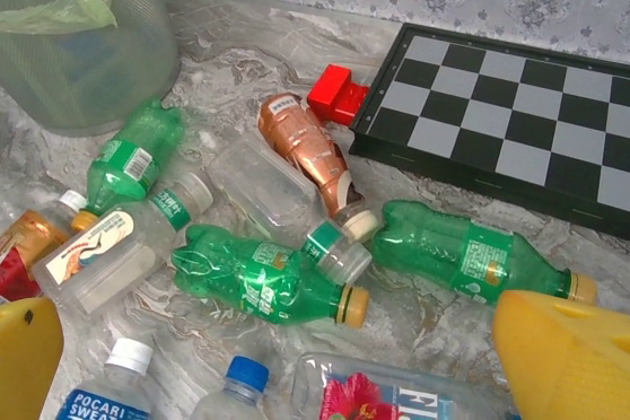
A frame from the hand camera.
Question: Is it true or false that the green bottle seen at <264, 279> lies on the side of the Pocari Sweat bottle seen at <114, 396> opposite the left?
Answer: True

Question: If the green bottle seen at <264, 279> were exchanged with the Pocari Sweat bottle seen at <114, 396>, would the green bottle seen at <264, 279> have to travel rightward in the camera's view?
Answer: No

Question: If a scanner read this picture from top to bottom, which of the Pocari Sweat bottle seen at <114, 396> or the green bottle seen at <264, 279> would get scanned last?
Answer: The Pocari Sweat bottle

